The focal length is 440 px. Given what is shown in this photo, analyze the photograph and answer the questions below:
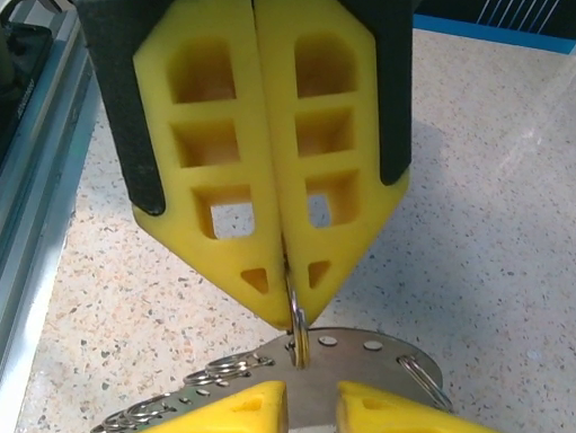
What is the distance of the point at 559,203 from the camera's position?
0.38m

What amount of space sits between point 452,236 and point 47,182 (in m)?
0.28

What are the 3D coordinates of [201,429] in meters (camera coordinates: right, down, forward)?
(-0.014, 0.035, 0.070)

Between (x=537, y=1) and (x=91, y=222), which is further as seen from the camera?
(x=537, y=1)

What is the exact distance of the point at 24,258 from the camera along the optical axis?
0.25 metres

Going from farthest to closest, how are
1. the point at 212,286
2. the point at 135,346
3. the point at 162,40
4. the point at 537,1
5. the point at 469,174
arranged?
the point at 537,1 > the point at 469,174 > the point at 212,286 > the point at 135,346 > the point at 162,40

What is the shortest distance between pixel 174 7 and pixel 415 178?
31.9 cm

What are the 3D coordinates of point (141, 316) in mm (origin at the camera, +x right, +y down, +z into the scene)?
(-79, 54, 237)

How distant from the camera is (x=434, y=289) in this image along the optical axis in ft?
0.94

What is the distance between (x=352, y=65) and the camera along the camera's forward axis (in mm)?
79

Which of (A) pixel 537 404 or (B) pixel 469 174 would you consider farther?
(B) pixel 469 174

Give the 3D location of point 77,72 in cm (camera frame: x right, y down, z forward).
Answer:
(-18.1, -12.3, 39.2)

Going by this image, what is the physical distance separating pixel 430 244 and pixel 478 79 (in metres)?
0.30

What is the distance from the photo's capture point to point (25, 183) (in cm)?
29.2

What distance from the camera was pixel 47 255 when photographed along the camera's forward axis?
256 mm

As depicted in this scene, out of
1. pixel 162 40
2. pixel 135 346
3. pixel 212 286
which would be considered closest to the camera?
pixel 162 40

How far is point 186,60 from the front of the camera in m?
0.08

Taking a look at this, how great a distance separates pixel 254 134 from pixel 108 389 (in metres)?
0.18

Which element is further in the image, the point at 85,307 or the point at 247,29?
the point at 85,307

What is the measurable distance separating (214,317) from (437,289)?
5.79 inches

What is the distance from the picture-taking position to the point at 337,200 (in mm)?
94

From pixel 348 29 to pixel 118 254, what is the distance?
0.730 feet

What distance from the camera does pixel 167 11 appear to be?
72 mm
